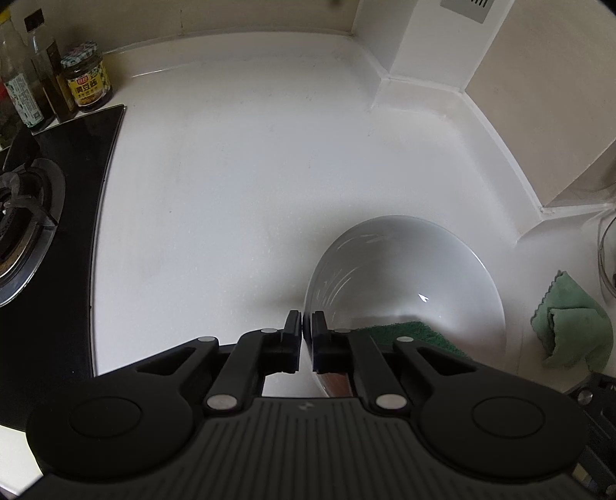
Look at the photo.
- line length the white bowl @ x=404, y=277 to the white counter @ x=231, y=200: 7.1 in
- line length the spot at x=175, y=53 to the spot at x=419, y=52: 14.7 in
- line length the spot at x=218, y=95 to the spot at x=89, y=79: 8.1 in
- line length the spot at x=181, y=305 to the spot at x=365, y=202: 8.3 in
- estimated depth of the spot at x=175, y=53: 13.6 in
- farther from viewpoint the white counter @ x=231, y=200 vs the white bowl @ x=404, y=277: The white counter
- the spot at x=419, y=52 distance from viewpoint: 11.9 in
